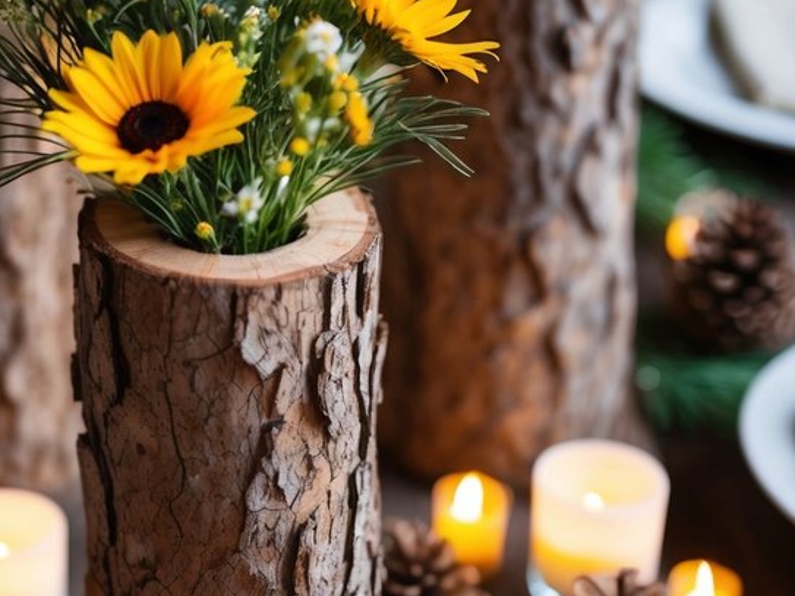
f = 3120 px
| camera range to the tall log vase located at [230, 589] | 1.04 meters |
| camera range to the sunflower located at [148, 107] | 0.98 meters |
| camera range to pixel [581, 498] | 1.28 meters |
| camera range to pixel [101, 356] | 1.03 meters |
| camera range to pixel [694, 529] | 1.33 meters |
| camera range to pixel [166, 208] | 1.01 meters |
